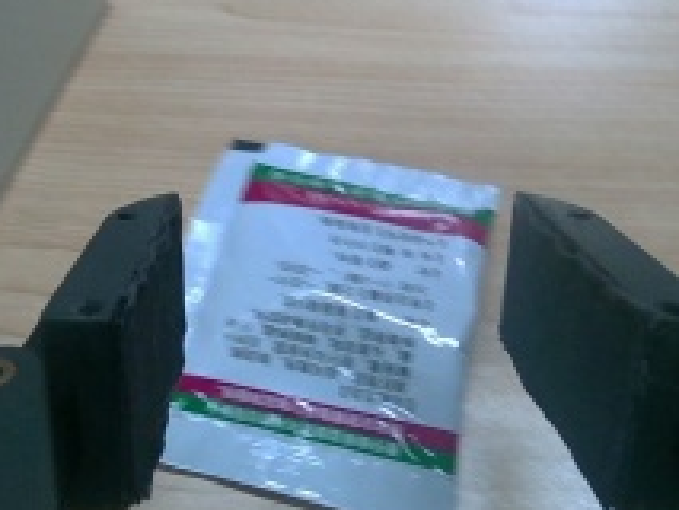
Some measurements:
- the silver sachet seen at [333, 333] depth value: 0.147 m.
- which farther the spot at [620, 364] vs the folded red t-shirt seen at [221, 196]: Not found.
